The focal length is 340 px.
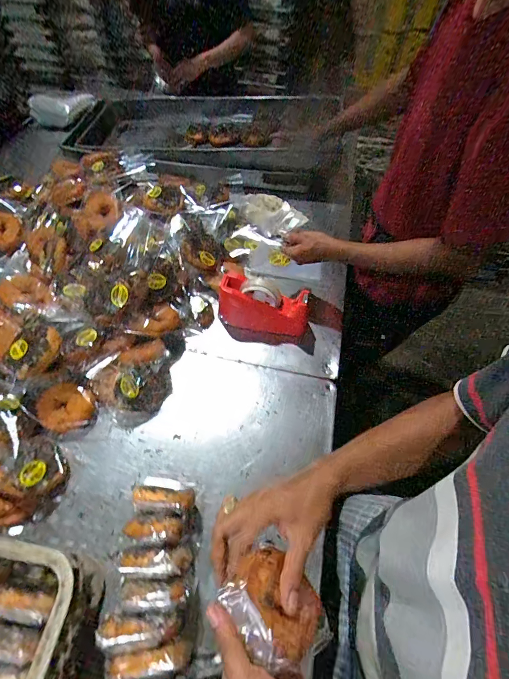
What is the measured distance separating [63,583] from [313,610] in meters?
0.299

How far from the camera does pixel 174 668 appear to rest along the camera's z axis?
41.1 cm

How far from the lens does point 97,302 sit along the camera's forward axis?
2.179 ft

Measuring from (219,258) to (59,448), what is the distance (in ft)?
1.715

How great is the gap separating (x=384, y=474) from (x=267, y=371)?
1.180ft

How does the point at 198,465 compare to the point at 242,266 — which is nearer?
the point at 198,465

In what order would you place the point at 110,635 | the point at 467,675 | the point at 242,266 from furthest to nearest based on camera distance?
the point at 242,266 → the point at 110,635 → the point at 467,675

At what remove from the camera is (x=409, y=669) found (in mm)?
287

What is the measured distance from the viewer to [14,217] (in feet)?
2.956

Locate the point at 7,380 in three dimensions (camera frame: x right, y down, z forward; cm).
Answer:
(-43.5, 7.3, 60.4)

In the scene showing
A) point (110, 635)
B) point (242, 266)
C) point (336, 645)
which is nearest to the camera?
point (110, 635)

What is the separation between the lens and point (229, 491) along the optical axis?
2.032 ft

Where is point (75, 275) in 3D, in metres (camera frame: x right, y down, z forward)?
(-0.384, -0.138, 0.736)

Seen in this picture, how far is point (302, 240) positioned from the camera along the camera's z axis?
2.339 feet

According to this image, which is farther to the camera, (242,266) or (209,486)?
(242,266)

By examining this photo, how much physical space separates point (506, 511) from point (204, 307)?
649 mm

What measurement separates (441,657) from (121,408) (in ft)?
1.862

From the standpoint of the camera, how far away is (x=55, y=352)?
0.590 metres

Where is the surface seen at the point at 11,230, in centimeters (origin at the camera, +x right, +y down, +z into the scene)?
(-62.8, -28.0, 88.5)

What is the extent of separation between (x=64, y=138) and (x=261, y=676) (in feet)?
5.372

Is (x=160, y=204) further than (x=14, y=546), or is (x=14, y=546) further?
(x=160, y=204)

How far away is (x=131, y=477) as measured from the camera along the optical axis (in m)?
0.606

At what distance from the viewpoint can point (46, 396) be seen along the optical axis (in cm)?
63.1
